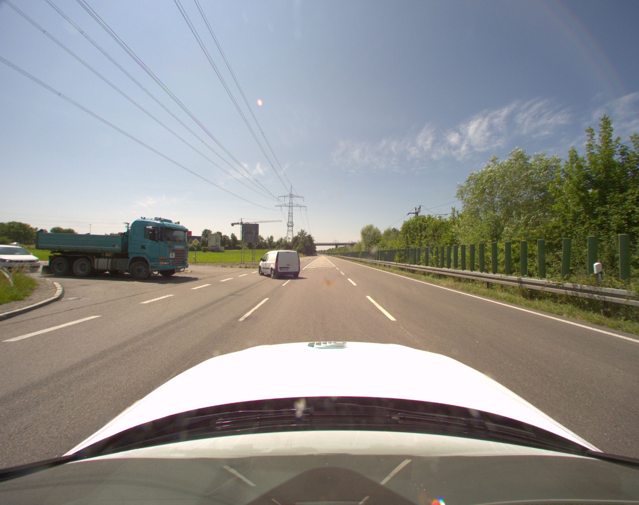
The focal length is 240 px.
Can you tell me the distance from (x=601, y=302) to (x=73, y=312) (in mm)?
13326

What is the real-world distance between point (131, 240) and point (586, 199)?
810 inches

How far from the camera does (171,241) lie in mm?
13639

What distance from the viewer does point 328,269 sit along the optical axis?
22.9 metres

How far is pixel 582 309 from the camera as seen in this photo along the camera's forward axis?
5853 millimetres

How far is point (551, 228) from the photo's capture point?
369 inches

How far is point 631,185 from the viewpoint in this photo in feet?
24.7

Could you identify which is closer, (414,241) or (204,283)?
(204,283)

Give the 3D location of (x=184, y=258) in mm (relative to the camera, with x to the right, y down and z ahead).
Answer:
(-8685, 426, 14824)

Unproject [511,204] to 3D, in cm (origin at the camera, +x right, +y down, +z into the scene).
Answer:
(957, -235, 1223)

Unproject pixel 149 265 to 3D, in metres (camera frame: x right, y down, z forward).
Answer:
(-9.58, 0.80, 13.16)

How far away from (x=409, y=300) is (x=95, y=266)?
16585 mm

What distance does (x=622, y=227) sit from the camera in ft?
24.3

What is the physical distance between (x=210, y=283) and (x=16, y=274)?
736 cm

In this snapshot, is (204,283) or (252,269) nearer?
(204,283)

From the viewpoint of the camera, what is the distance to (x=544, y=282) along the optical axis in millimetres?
6276

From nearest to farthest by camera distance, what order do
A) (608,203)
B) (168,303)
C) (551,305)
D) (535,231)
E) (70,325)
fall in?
(70,325) < (551,305) < (168,303) < (608,203) < (535,231)

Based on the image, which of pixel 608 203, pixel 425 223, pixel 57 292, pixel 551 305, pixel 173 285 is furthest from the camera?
pixel 425 223

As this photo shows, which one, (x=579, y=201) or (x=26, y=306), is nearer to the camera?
(x=26, y=306)

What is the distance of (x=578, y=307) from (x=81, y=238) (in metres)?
21.6

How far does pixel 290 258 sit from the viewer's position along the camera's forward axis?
48.4ft

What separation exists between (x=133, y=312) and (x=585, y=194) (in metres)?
15.3

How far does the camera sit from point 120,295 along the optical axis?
8971 millimetres
